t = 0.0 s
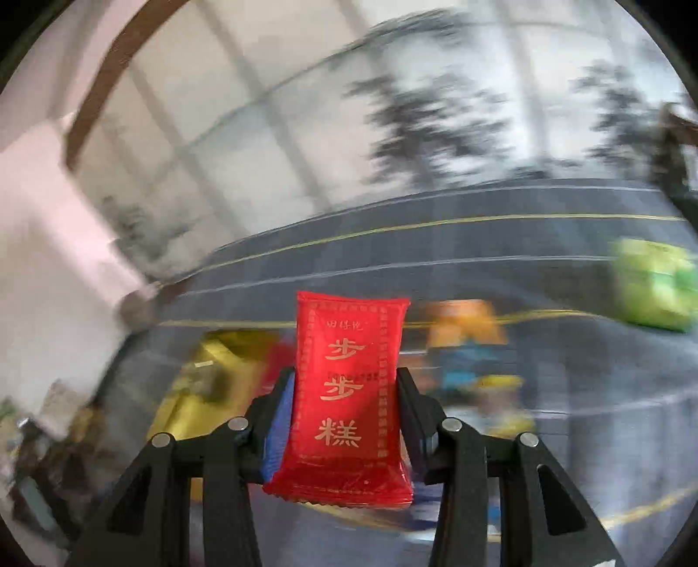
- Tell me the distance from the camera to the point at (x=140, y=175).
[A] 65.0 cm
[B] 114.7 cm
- B
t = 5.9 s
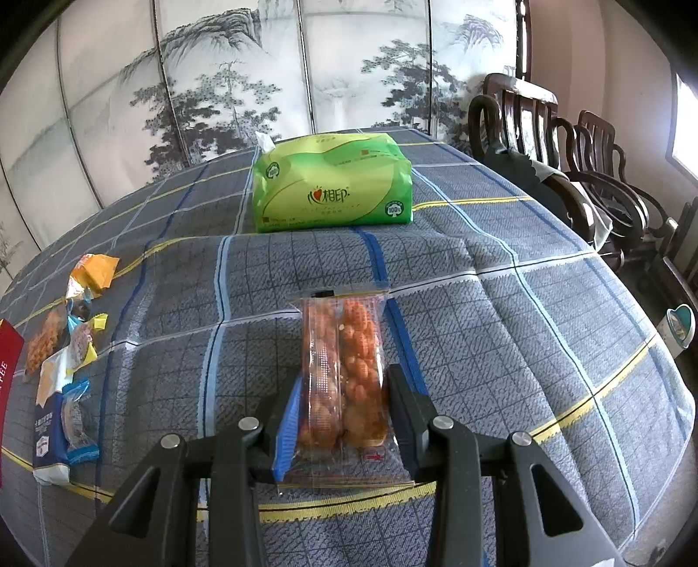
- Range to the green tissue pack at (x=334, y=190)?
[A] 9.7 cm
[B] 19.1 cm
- B
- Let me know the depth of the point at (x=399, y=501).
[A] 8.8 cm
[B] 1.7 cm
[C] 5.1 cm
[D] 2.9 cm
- A
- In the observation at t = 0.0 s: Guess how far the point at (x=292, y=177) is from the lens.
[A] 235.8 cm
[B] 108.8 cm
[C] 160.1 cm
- B
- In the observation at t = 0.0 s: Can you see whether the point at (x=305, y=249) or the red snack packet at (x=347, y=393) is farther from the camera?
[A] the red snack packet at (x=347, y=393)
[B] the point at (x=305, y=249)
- B
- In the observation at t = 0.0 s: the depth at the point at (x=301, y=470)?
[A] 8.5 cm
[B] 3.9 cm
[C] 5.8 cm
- A
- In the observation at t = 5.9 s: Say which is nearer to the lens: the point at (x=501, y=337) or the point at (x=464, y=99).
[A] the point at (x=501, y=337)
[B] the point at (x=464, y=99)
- A
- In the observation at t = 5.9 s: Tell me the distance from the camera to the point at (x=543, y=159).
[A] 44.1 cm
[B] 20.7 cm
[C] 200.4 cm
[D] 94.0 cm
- D
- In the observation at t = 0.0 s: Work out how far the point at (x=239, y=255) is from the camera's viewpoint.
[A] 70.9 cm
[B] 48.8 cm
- A
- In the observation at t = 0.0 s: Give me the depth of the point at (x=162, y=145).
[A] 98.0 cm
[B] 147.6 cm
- A
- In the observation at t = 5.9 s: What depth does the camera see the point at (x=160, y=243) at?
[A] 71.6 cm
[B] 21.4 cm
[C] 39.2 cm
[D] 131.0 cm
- B
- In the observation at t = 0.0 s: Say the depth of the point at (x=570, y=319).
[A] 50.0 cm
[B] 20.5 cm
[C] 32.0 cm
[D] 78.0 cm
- B
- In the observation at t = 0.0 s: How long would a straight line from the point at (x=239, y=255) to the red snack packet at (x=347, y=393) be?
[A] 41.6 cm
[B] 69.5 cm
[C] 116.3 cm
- B
